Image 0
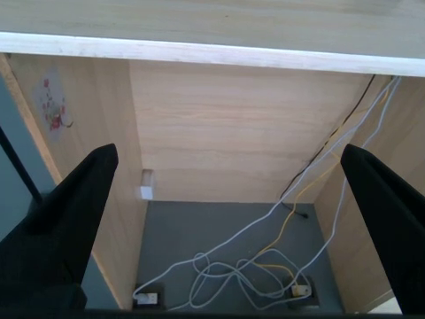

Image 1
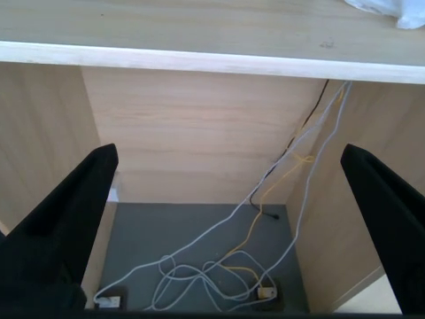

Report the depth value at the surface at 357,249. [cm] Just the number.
78.3
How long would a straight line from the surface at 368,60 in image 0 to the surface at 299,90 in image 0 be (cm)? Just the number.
62.4
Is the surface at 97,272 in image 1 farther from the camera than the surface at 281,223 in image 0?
No
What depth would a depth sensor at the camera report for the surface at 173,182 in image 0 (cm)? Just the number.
118.2
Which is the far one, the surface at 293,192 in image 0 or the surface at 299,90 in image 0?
surface at 293,192 in image 0
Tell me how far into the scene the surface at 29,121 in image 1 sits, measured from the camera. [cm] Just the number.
57.1
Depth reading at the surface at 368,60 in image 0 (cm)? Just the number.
29.0
